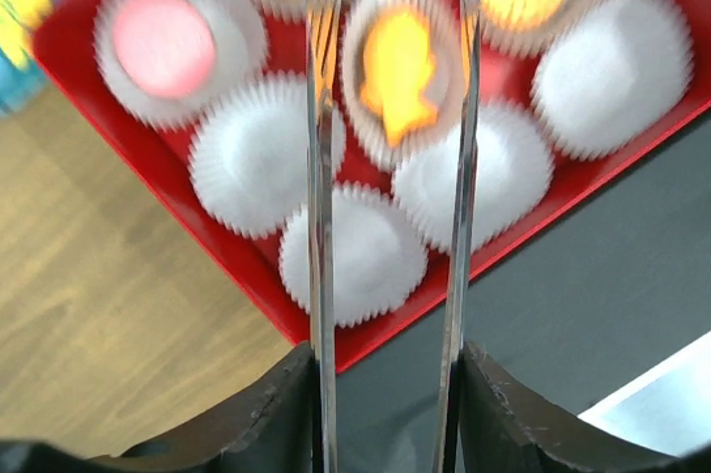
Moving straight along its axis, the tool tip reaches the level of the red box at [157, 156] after 132mm.
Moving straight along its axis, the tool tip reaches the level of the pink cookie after 168mm.
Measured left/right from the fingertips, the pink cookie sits 108mm to the left.
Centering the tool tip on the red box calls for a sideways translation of 115mm to the left.
